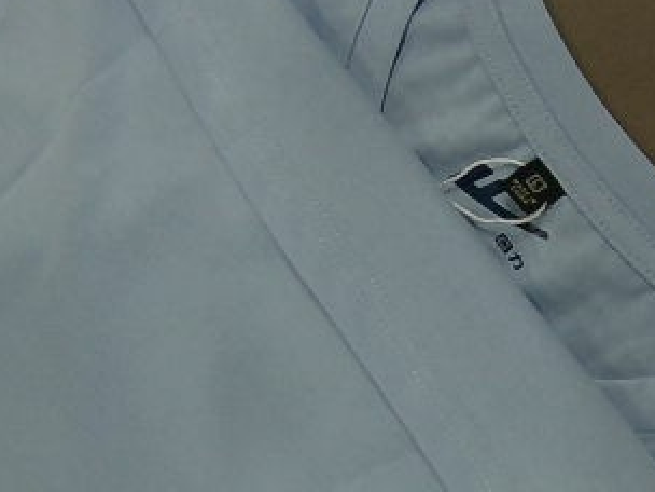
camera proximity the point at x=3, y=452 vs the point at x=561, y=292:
the point at x=561, y=292
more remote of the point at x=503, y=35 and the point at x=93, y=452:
the point at x=93, y=452
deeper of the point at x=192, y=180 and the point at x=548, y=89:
the point at x=192, y=180
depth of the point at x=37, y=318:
38 cm
